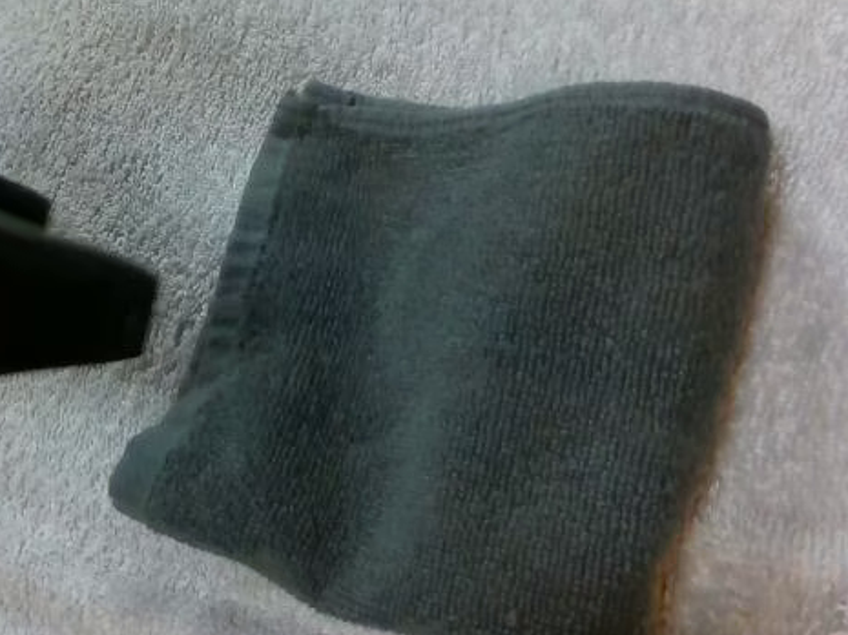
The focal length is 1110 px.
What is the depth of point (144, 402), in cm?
35.4
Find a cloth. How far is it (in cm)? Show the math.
Location: (440, 420)
Edge pixels: (357, 620), (541, 95)
Size in the image = √((541 - 357)² + (620 - 95)²) = 556 px
True size ≈ 15.7 cm
Distance = focal length · true size / size in the image = 1110 · 15.7 / 556 = 31.3 cm
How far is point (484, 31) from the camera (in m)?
0.334
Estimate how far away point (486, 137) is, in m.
0.323
